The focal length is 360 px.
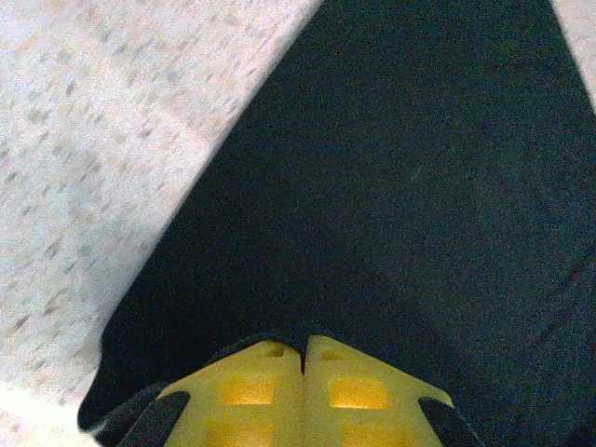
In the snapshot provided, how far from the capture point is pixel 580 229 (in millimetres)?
383

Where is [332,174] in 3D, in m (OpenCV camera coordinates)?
(0.019, -0.026, 0.197)

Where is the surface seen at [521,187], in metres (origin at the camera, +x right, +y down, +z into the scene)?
(0.191, -0.030, 0.307)

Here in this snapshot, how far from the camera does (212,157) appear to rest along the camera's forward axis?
0.16 metres

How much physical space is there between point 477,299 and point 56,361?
11.01 inches

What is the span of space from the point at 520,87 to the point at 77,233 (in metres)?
0.33

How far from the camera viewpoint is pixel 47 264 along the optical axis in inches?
5.13

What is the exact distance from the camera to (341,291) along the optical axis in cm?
20.9

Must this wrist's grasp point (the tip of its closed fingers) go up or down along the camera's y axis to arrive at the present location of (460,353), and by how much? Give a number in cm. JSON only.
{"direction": "down", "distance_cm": 6.8}

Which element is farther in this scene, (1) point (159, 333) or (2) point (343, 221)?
(2) point (343, 221)

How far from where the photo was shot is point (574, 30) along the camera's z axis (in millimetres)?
332

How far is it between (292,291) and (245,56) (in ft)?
0.38

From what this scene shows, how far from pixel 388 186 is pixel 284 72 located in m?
0.09

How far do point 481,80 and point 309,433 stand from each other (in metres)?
0.28

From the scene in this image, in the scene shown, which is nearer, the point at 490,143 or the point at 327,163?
the point at 327,163

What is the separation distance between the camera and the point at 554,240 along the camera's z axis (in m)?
0.35

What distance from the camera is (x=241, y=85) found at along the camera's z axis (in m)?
0.16

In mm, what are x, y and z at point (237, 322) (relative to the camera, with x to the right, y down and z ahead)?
(-29, 48, 175)

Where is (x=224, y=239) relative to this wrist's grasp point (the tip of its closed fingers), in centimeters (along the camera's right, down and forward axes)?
(-3.5, -2.7, 7.4)

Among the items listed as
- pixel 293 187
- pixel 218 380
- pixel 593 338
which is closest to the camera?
pixel 218 380

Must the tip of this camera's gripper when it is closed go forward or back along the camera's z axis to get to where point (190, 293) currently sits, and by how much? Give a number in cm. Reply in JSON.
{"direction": "forward", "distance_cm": 6.8}

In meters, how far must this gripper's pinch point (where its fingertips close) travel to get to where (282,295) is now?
0.09

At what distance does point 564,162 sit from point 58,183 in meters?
0.41

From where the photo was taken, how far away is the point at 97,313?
0.462 ft

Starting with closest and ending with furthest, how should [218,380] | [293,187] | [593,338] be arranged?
[218,380], [293,187], [593,338]

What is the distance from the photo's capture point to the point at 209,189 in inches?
6.32

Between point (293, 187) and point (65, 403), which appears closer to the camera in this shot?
point (65, 403)
